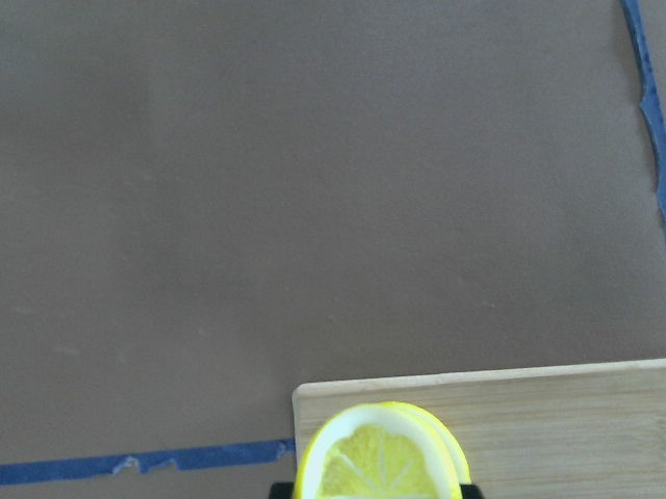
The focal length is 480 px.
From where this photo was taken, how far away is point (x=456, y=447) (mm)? Roughly 202 mm from the viewpoint.
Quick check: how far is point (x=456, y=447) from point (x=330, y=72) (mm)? They're about 191 mm apart.
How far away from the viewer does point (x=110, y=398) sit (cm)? Maybe 24.3 cm.
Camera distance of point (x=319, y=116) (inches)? Somewhere near 9.8 in.
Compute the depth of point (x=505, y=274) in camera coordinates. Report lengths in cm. 23.1 cm or so.
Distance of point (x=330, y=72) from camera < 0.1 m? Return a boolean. False
